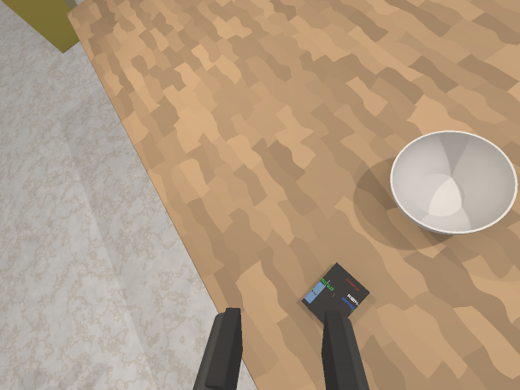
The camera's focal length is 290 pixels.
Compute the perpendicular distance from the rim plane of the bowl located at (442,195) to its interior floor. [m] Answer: about 0.052 m
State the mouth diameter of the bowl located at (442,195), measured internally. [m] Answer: about 0.126 m
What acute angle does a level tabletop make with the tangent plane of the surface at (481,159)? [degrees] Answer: about 61 deg
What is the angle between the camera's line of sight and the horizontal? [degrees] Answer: about 62 deg
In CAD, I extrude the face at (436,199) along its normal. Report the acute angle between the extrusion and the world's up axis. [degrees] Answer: about 0 deg
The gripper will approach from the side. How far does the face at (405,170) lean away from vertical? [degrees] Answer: about 39 deg
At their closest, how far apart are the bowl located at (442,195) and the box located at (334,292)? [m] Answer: about 0.100 m
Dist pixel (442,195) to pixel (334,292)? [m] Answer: about 0.192 m
